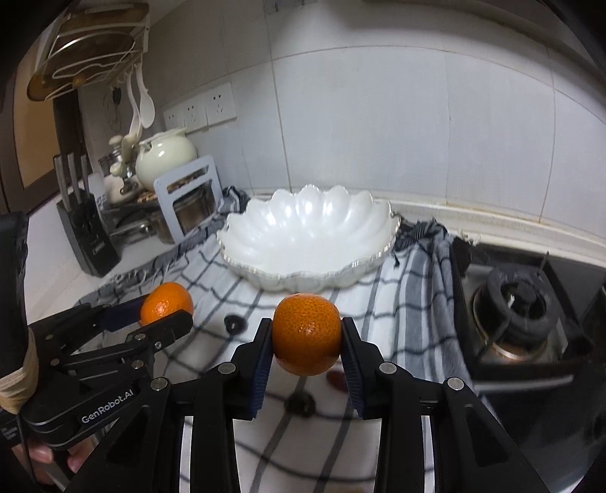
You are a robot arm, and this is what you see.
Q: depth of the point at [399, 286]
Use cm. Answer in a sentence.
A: Measured from the camera, the point at [399, 286] is 30.6 cm away.
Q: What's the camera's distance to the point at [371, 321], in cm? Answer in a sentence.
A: The z-distance from the camera to the point at [371, 321] is 25.8 cm.
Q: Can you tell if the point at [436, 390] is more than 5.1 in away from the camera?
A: No.
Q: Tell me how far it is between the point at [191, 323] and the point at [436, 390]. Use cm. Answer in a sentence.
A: In the real scene, the point at [191, 323] and the point at [436, 390] are separated by 15.6 cm, point to point.
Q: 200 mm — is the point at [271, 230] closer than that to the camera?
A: No.
